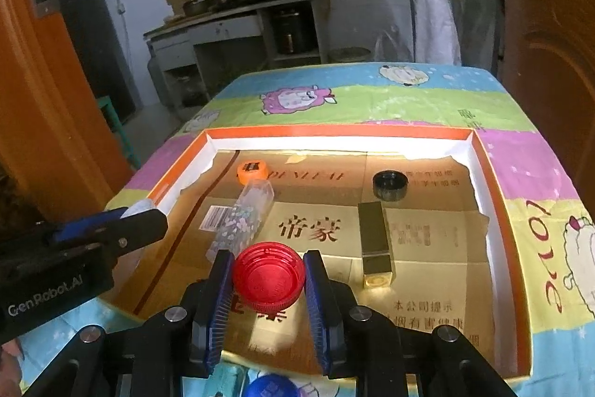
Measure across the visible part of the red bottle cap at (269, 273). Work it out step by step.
Real span ≈ 3.0 cm
Endpoints: (250, 307), (286, 245)
Apparent span = √((286 - 250)² + (307 - 245)²) = 72 px
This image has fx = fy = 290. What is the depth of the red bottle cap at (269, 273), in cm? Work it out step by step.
Depth = focal length × real span / apparent span = 290 × 3.0 / 72 = 12.1 cm
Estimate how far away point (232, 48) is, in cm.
178.3
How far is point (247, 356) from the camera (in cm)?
15.7
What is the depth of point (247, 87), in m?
0.540
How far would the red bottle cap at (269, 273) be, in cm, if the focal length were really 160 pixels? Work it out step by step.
Depth = focal length × real span / apparent span = 160 × 3.0 / 72 = 6.7 cm
